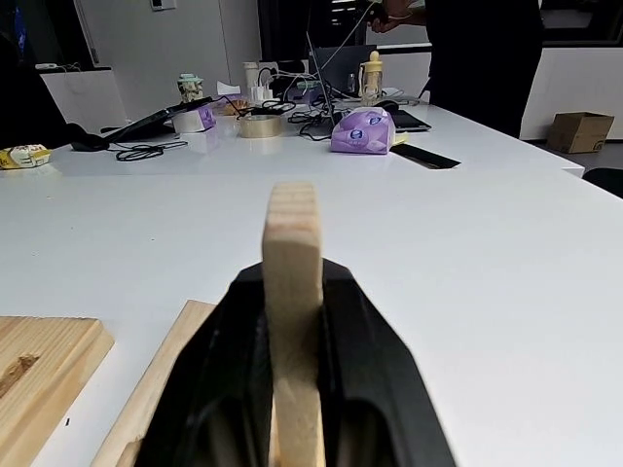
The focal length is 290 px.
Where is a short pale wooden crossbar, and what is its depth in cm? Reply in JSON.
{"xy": [291, 234], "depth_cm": 6.2}
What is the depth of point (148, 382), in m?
0.152
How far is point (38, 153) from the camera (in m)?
0.622
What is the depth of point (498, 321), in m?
0.188
